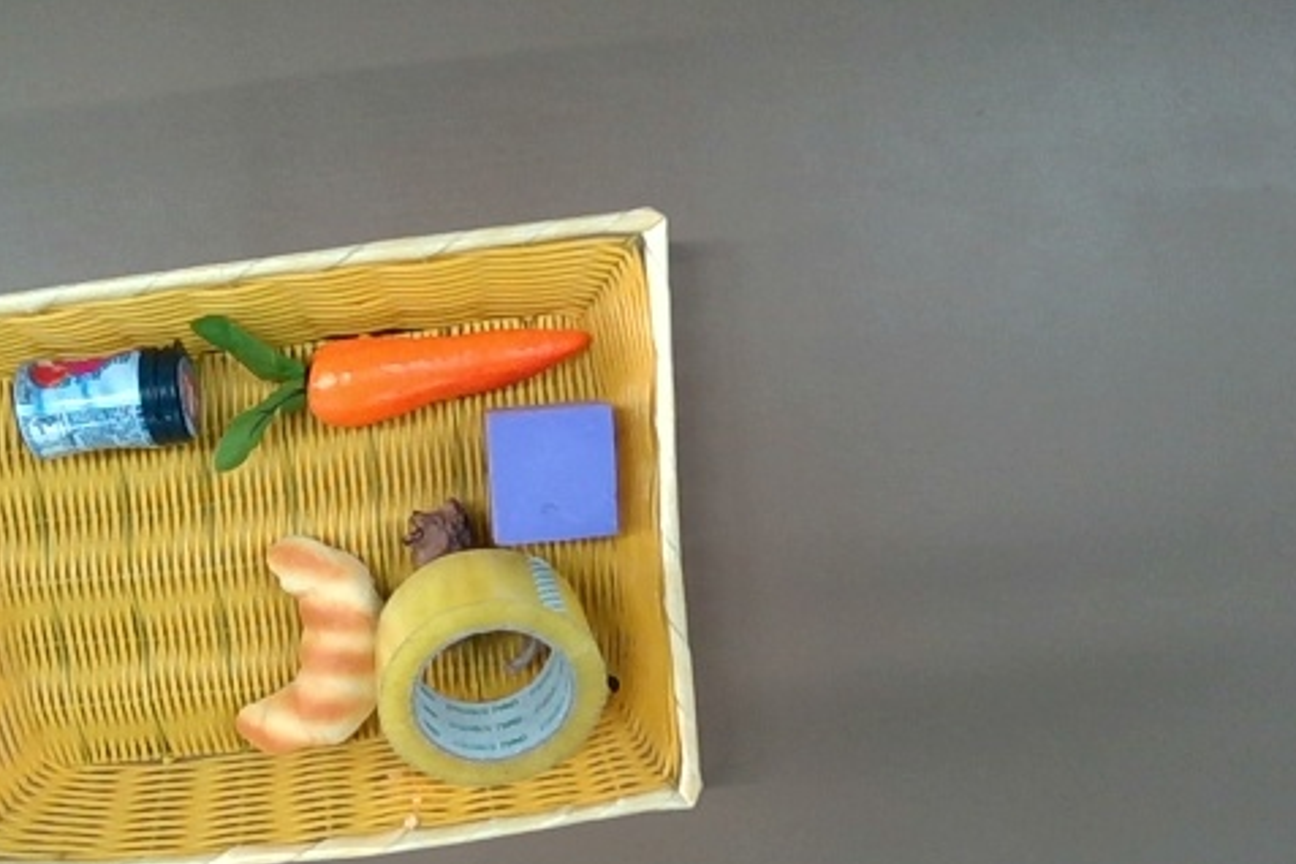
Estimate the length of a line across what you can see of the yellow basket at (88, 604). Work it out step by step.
Actual span ≈ 29.0 cm
Opposite edges: (241, 265), (322, 857)
Span in pixels = √((322 − 241)² + (857 − 265)²) = 598 px
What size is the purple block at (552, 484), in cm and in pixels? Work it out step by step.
Actual span ≈ 6.3 cm
Opposite edges: (549, 407), (555, 540)
Span in pixels = √((555 − 549)² + (540 − 407)²) = 133 px
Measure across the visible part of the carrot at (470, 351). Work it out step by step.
Actual span ≈ 15.8 cm
Opposite edges: (277, 383), (588, 333)
Span in pixels = √((588 − 277)² + (383 − 333)²) = 315 px
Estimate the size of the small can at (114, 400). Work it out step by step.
Actual span ≈ 8.3 cm
Opposite edges: (18, 411), (193, 392)
Span in pixels = √((193 − 18)² + (411 − 392)²) = 176 px
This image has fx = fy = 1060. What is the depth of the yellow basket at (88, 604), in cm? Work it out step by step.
Depth = focal length × actual span ÷ span in pixels = 1060 × 29.0 ÷ 598 = 51.4 cm
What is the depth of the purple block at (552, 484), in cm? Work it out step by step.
Depth = focal length × actual span ÷ span in pixels = 1060 × 6.3 ÷ 133 = 50.2 cm
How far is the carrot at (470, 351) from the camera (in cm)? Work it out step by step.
Depth = focal length × actual span ÷ span in pixels = 1060 × 15.8 ÷ 315 = 53.2 cm
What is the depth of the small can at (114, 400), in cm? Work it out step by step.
Depth = focal length × actual span ÷ span in pixels = 1060 × 8.3 ÷ 176 = 50.0 cm
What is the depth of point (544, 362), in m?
0.53
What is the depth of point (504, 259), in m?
0.49
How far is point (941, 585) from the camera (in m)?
0.57
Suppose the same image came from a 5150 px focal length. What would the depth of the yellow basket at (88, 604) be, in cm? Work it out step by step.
Depth = focal length × actual span ÷ span in pixels = 5150 × 29.0 ÷ 598 = 249.7 cm
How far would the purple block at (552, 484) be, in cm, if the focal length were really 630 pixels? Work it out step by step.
Depth = focal length × actual span ÷ span in pixels = 630 × 6.3 ÷ 133 = 29.8 cm
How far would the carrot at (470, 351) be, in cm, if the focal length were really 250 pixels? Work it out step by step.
Depth = focal length × actual span ÷ span in pixels = 250 × 15.8 ÷ 315 = 12.5 cm
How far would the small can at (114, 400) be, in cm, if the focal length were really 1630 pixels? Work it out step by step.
Depth = focal length × actual span ÷ span in pixels = 1630 × 8.3 ÷ 176 = 76.9 cm
